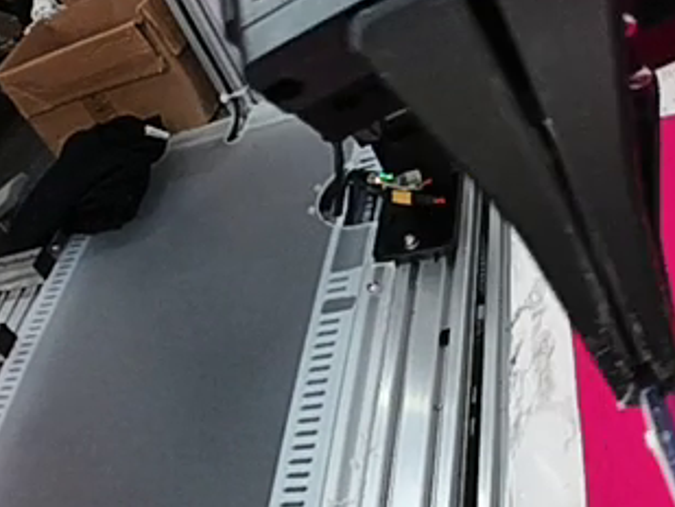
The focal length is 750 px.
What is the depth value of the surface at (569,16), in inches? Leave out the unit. 4.2
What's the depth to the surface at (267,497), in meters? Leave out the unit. 0.491
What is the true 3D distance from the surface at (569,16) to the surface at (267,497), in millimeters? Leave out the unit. 442
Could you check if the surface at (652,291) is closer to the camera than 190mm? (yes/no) yes
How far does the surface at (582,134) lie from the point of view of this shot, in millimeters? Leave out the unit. 109
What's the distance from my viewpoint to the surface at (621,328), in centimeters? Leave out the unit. 10.9
